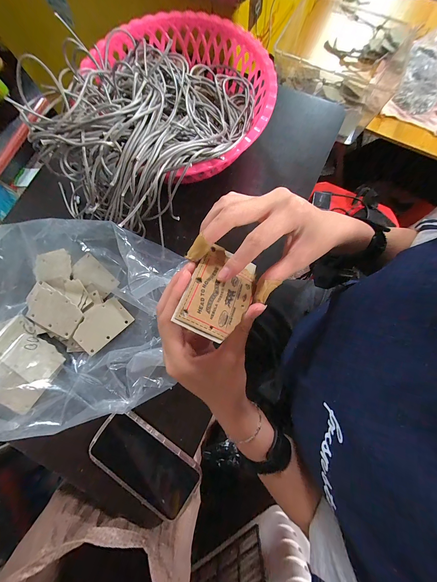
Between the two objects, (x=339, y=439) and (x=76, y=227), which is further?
(x=76, y=227)

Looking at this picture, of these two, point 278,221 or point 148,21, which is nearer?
point 278,221

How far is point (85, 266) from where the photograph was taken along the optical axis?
1.266 ft

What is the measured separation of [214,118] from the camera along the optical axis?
36.4 centimetres

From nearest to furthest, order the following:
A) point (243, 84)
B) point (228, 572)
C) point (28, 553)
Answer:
point (28, 553) < point (243, 84) < point (228, 572)

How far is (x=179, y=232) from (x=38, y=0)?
2.426ft

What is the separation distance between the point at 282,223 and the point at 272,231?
1.1cm

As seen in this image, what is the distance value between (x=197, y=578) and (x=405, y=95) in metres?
1.50

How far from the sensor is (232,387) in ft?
0.65

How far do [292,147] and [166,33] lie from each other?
0.29 meters

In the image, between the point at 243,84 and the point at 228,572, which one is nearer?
the point at 243,84

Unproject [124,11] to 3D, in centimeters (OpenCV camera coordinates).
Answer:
(-21.6, -64.4, 51.1)

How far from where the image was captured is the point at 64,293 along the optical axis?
1.193 feet

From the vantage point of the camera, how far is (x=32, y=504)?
0.61 metres

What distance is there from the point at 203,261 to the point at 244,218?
0.05 m

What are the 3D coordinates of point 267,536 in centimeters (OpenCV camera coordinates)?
(12.6, 63.6, 57.3)

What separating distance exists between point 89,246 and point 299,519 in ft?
1.44

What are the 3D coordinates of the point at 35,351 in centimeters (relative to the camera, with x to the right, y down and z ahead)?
(-27.2, 9.0, 33.0)

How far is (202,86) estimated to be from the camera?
1.185ft

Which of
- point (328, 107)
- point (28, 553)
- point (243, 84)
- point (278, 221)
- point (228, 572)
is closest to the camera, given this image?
point (278, 221)

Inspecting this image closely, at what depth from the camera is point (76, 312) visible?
350 millimetres

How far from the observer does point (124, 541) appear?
285mm

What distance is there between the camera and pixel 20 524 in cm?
57.0
